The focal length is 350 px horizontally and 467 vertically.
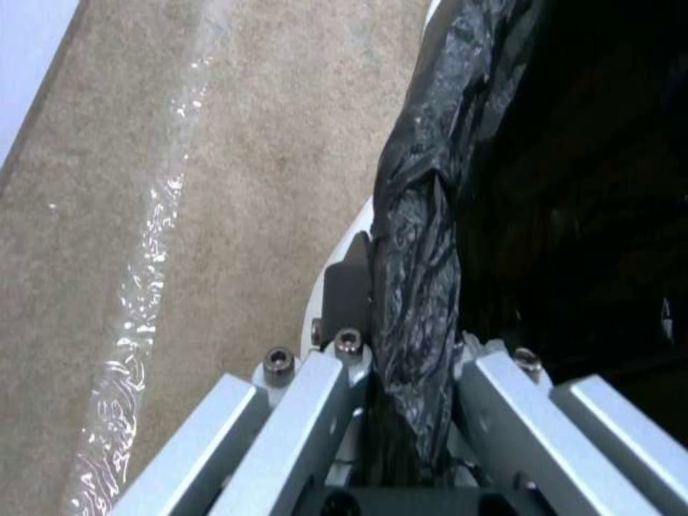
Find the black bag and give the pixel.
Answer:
(422, 236)

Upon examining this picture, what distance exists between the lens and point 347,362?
9.4cm

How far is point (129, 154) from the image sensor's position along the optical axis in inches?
16.95

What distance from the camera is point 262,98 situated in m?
0.50

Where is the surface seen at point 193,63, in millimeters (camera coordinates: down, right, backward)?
(-206, -213, -496)

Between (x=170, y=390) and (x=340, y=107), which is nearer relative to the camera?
(x=170, y=390)

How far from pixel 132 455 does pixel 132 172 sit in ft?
0.80

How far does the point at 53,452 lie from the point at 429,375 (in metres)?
0.39

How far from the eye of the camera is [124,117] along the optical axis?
0.45 metres

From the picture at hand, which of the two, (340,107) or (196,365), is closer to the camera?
(196,365)

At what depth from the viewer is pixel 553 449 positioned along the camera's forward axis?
0.210 feet

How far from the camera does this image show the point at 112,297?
373mm

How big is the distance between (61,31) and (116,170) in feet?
0.52

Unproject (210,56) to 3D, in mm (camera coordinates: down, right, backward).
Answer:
(-218, -193, -507)

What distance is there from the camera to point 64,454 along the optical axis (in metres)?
0.32

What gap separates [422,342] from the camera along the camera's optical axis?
0.289 ft

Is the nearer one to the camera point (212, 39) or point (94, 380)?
point (94, 380)

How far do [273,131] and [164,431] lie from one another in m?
0.31
